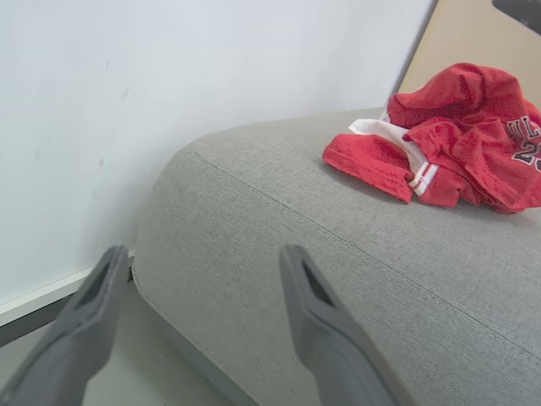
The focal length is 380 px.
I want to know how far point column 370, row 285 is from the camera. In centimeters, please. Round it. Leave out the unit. 35
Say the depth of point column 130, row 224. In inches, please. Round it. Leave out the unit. 23
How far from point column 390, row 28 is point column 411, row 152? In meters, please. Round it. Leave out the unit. 0.75
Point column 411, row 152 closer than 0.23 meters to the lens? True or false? False.
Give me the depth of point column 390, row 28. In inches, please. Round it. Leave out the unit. 42
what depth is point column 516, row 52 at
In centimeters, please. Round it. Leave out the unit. 114
